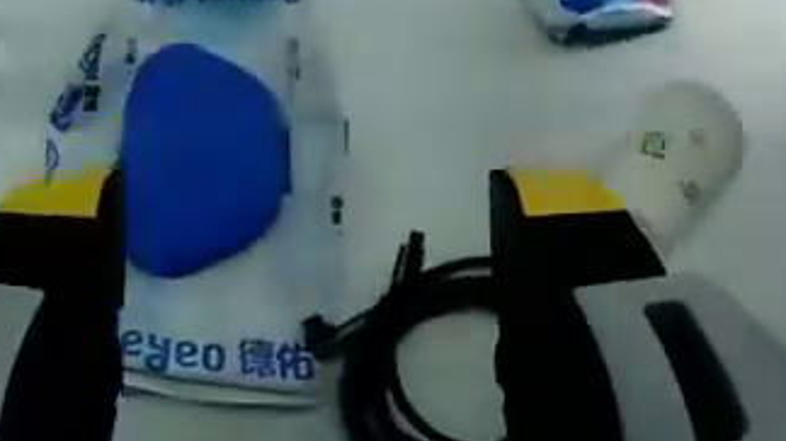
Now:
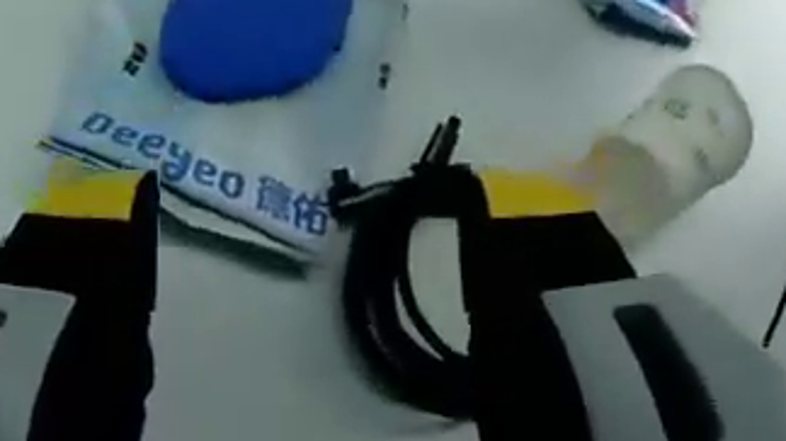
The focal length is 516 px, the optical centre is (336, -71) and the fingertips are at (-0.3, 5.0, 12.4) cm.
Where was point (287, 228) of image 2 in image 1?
[275, 381]
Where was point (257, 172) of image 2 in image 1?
[235, 339]
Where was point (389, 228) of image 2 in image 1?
[377, 342]
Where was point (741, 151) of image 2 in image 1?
[733, 160]
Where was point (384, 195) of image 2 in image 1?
[361, 324]
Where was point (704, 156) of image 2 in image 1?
[692, 184]
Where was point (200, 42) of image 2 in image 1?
[154, 220]
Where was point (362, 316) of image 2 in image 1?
[363, 428]
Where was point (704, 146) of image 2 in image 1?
[690, 175]
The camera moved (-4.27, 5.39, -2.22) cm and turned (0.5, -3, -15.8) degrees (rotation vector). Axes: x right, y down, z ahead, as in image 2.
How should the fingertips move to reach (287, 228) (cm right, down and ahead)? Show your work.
Match in image 1: (275, 381)
Lens distortion: too large to triangulate
Estimated depth: about 16.3 cm
Right of the camera: about -1.8 cm
Down from the camera: about 10.8 cm
Offset = (right, down, depth) - fingertips = (-1.8, 10.8, 16.3) - (-0.3, 5.0, 12.4) = (-1.5, 5.8, 3.9) cm
Between the fingers? no
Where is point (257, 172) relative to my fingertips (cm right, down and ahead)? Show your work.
Match in image 1: (235, 339)
Lens distortion: too large to triangulate
Estimated depth: about 17.8 cm
Right of the camera: about -3.0 cm
Down from the camera: about 9.2 cm
Offset = (right, down, depth) - fingertips = (-3.0, 9.2, 17.8) - (-0.3, 5.0, 12.4) = (-2.7, 4.2, 5.4) cm
Between the fingers? no
